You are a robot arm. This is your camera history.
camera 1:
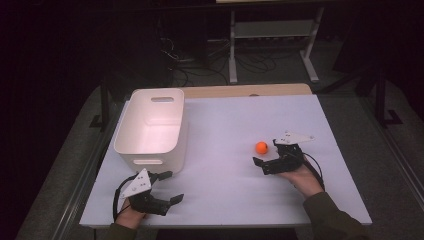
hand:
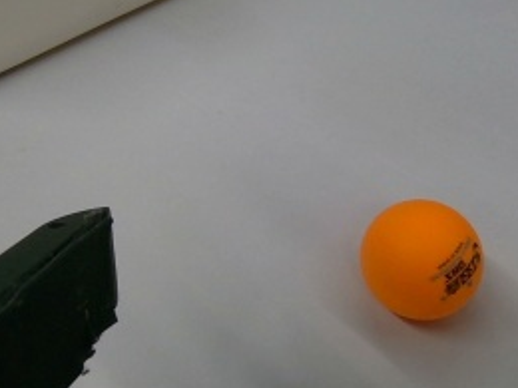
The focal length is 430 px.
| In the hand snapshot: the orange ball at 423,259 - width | 3.8 centimeters |
